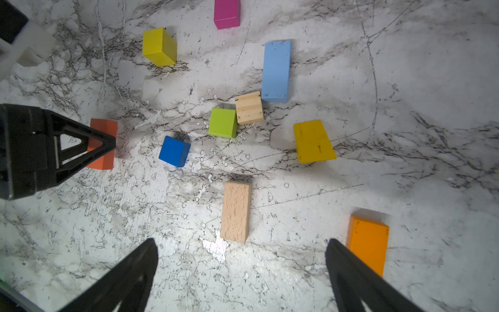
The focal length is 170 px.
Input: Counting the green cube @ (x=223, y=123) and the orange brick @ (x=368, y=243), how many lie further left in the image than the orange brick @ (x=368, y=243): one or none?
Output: one
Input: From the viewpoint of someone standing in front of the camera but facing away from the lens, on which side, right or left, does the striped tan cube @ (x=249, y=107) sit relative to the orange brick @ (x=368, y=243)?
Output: left
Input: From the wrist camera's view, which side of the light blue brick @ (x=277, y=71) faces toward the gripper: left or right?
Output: left
